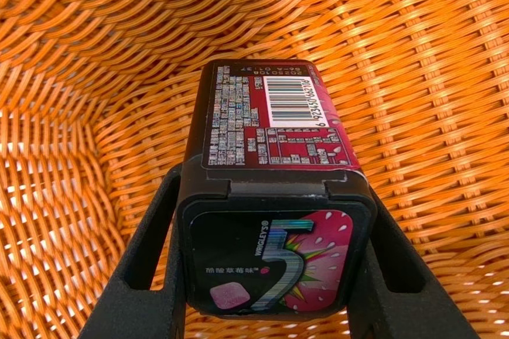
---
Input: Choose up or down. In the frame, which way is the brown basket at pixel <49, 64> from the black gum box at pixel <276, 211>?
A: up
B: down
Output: A
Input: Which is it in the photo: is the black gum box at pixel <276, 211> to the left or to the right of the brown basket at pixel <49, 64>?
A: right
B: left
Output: A
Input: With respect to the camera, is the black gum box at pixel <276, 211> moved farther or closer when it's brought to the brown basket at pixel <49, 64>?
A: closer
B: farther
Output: B
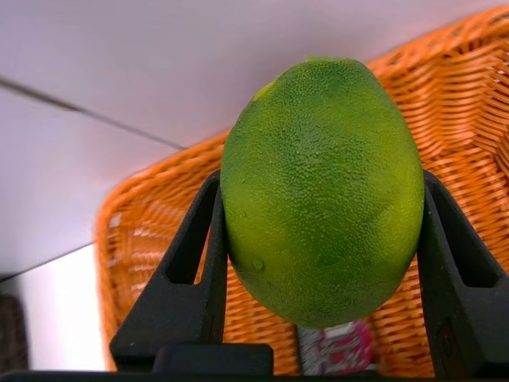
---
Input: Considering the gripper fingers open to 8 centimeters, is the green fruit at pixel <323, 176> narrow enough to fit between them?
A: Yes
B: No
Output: A
